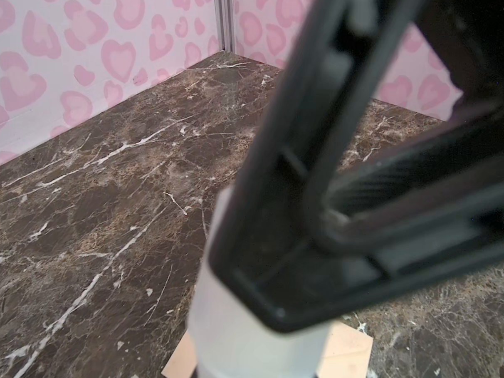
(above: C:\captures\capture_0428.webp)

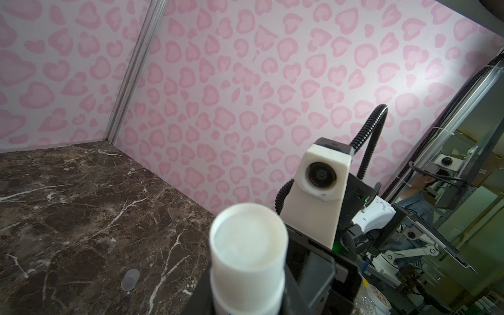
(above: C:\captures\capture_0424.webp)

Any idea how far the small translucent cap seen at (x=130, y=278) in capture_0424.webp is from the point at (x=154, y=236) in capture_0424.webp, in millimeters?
Approximately 458 millimetres
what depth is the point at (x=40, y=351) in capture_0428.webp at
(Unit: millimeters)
Approximately 253 millimetres
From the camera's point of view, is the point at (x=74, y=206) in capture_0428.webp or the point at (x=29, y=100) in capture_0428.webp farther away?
The point at (x=29, y=100) in capture_0428.webp
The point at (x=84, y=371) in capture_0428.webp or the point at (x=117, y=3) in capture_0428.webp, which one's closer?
The point at (x=84, y=371) in capture_0428.webp
